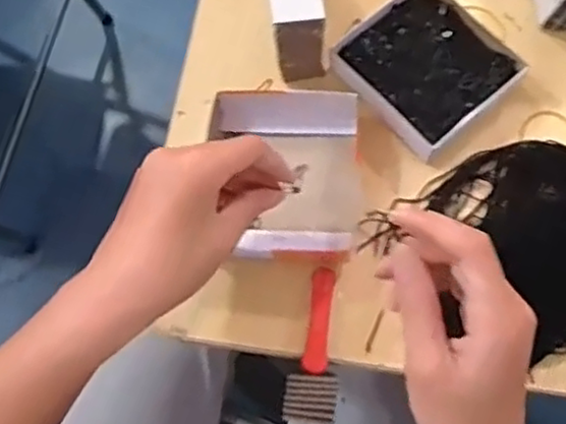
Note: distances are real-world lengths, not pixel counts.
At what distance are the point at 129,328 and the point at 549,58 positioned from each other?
1.151 feet

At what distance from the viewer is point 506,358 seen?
0.325 metres

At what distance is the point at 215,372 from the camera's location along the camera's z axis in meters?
0.625

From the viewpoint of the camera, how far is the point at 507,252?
0.463 meters

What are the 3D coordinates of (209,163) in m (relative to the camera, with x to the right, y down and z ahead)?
(-0.039, -0.026, 0.370)

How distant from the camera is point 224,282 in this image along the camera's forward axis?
0.462m

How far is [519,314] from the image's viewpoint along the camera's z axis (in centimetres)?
32.9

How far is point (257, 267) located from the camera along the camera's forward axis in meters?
0.466

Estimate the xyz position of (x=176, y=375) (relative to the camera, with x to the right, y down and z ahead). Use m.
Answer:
(-0.087, 0.134, 0.598)

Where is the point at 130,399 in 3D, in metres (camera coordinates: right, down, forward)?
(-0.123, 0.150, 0.589)

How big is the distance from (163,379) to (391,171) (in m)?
0.267

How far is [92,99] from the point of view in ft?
4.234

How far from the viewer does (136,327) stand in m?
0.372

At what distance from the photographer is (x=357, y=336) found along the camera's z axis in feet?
1.496

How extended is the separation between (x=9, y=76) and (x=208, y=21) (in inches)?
34.79
